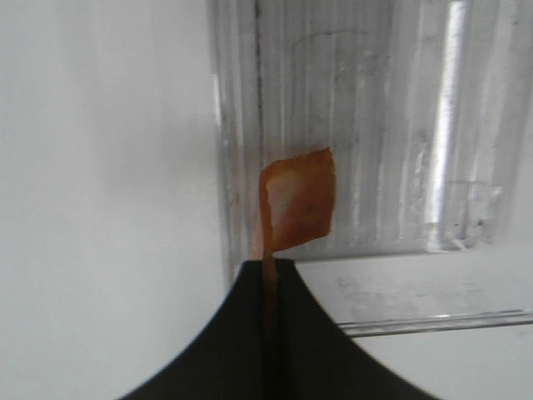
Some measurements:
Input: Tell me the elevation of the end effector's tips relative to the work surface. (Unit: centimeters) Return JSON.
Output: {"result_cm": 7.8}
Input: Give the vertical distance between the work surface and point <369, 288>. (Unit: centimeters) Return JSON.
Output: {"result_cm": 2.3}
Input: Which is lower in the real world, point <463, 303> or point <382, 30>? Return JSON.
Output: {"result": "point <382, 30>"}
